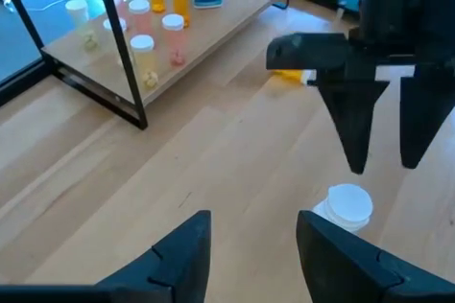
how much do we translate the arm in the plane perpendicular to the gripper's axis to target the white cap at (142,42)
=> Left by 107mm and up by 78mm
Tool tip moves 650mm along its heading. Still short of the white cap at (142,42) afterwards?
=> No
